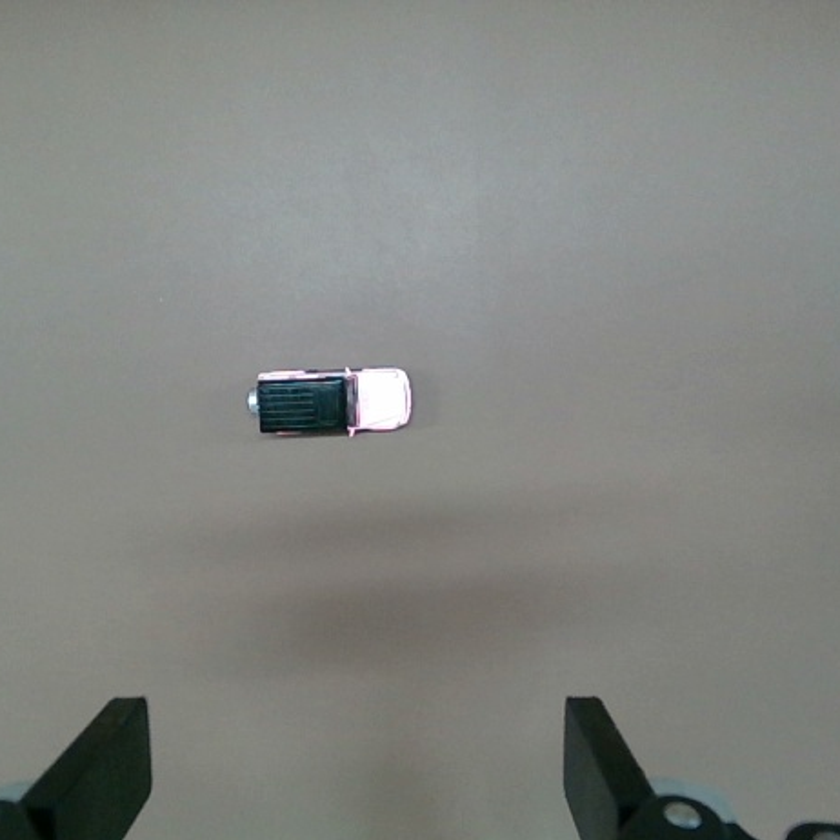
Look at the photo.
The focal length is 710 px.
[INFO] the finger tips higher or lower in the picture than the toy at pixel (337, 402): lower
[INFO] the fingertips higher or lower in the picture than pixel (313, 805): higher
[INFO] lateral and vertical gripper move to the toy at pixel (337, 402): left 4.4 centimeters and up 6.0 centimeters
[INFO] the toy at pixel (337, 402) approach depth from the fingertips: 41.1 centimeters
